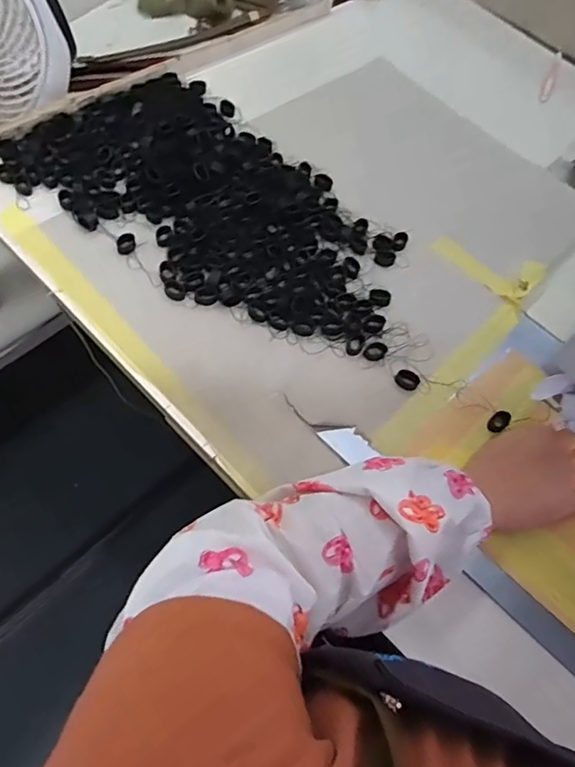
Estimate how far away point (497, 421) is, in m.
0.47
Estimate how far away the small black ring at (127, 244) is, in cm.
51.1
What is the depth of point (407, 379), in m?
0.48
